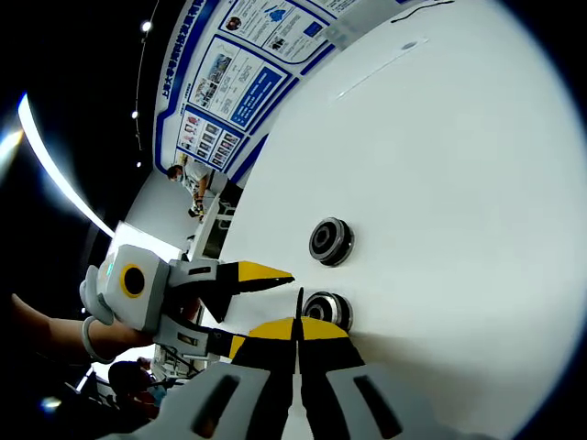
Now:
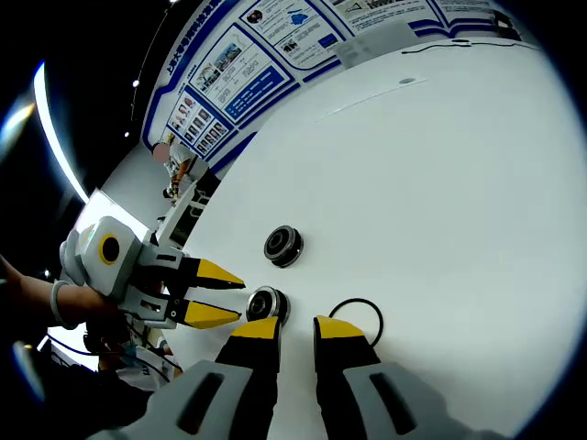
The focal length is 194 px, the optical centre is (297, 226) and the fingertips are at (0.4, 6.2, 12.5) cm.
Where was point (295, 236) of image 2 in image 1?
[344, 229]
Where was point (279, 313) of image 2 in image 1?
[342, 320]
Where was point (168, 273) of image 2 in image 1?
[204, 287]
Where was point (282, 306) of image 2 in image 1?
[345, 313]
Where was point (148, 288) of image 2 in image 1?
[184, 312]
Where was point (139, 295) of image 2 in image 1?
[175, 327]
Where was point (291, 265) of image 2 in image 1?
[344, 262]
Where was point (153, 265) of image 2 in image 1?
[186, 282]
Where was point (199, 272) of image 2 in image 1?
[240, 277]
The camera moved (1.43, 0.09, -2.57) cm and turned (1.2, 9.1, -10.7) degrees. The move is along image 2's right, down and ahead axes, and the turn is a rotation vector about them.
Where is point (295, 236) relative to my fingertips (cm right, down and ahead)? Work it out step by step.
In image 1: (344, 229)
Lens distortion: small
Corrected for the turn = (344, 229) rotated by (-1.2, -9.1, 10.7) degrees = (311, 239)
Disparity in x = 311 - 295 = 16 px
Pixels from centre = 311 - 297 = 14 px
Depth = (focal length · move right - pixels from centre · move ahead) / disparity = (194 · 1.43 - 14 · (-2.57)) / 16 = (277.42 - (-35.98)) / 16 = 313.4 / 16 = 19.6 cm
Right of the camera = (x - centre x) · depth / focal length = (295 - 297) · 19.6 / 194 = -0.2 cm
Down from the camera = (y - centre y) · depth / focal length = (236 - 226) · 19.6 / 194 = 1.0 cm
Offset = (right, down, depth) - fingertips = (-0.2, 1.0, 19.6) - (0.4, 6.2, 12.5) = (-0.6, -5.2, 7.1) cm
Between the fingers? no
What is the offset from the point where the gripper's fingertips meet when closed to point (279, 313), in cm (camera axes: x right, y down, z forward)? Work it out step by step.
In image 1: (342, 320)
Lens distortion: too large to triangulate
Depth by eye ≈ 15.4 cm
Right of the camera ≈ -1.5 cm
Down from the camera ≈ 7.4 cm
Offset = (right, down, depth) - fingertips = (-1.5, 7.4, 15.4) - (0.4, 6.2, 12.5) = (-1.9, 1.2, 2.9) cm
Between the fingers? no
